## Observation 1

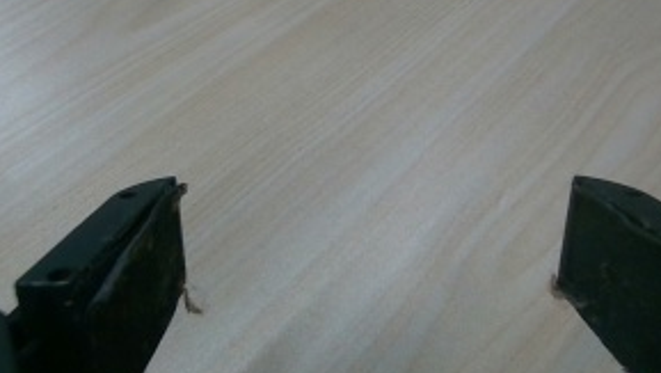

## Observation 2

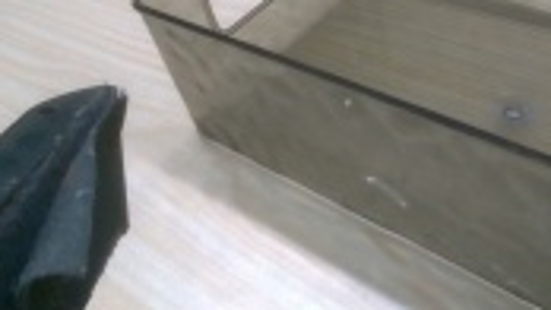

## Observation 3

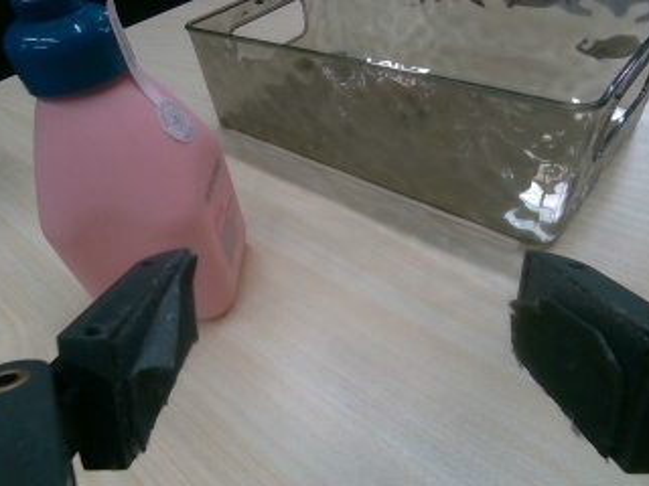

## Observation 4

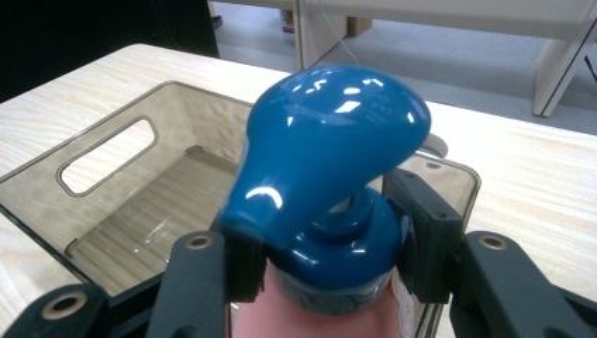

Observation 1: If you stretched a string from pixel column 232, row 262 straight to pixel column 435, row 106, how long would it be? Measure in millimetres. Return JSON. {"answer_mm": 90}
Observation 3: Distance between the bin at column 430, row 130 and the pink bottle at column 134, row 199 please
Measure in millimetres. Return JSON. {"answer_mm": 137}
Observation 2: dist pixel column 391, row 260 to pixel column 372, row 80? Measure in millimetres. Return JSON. {"answer_mm": 101}
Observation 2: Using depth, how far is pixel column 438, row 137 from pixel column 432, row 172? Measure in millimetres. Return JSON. {"answer_mm": 20}
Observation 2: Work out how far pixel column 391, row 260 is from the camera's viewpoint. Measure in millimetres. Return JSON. {"answer_mm": 255}
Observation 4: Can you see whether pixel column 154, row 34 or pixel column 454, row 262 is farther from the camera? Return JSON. {"answer": "pixel column 154, row 34"}
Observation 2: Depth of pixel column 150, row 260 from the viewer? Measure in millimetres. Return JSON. {"answer_mm": 287}
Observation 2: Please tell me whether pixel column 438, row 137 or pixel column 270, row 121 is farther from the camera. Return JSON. {"answer": "pixel column 270, row 121"}
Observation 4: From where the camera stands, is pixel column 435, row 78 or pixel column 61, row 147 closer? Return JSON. {"answer": "pixel column 61, row 147"}
